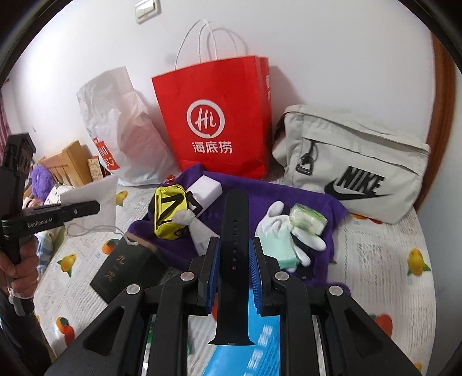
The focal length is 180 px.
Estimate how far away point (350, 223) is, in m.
0.289
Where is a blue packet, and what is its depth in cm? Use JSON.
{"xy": [252, 349], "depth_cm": 12.8}
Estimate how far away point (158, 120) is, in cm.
48.7
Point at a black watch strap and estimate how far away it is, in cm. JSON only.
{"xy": [234, 245], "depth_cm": 12.3}
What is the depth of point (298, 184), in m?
0.330
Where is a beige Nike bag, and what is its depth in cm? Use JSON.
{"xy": [355, 165], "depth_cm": 25.5}
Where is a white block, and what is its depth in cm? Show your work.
Pixel: (206, 189)
Edge pixels: (191, 184), (212, 203)
Size in pixels = √((212 - 191)² + (203 - 184)²) = 28 px
Real size ≈ 5.6 cm
Distance from the camera = focal length × real size / size in pixels = 180 × 5.6 / 28 = 36.0 cm
